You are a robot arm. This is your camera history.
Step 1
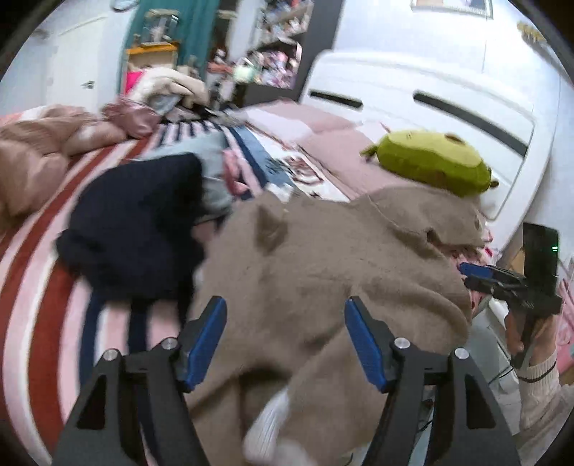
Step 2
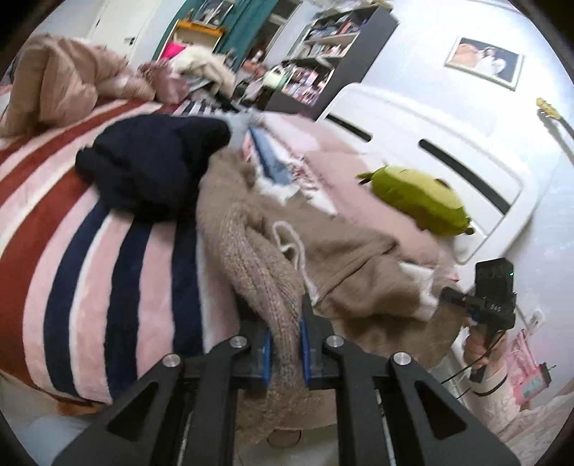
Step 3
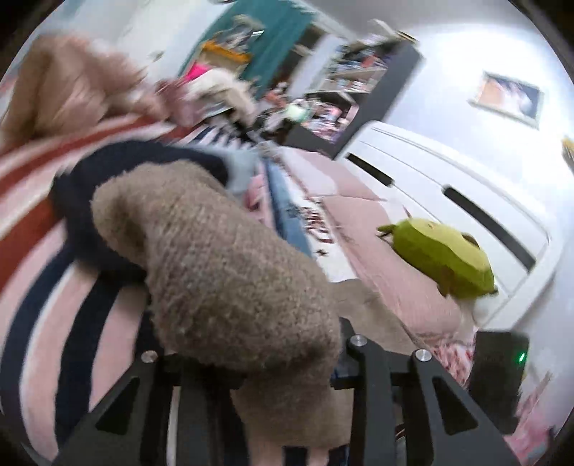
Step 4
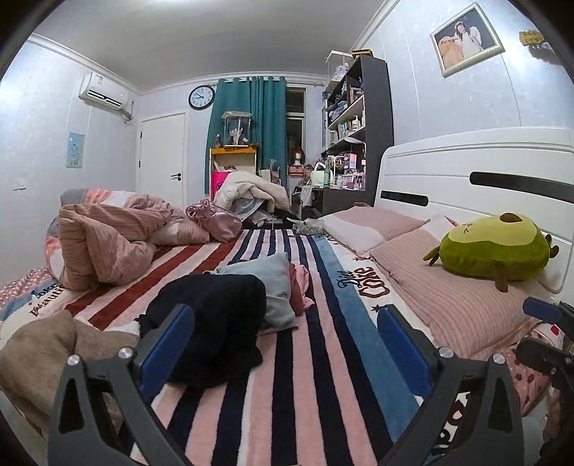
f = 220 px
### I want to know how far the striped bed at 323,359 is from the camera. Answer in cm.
35.1cm

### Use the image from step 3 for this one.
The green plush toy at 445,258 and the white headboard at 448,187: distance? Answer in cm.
48.6cm

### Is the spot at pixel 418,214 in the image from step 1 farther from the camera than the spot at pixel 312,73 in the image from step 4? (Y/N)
N

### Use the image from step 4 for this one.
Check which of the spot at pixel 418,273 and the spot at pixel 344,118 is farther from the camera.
the spot at pixel 344,118

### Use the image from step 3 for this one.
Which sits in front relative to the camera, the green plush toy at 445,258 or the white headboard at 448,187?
the green plush toy

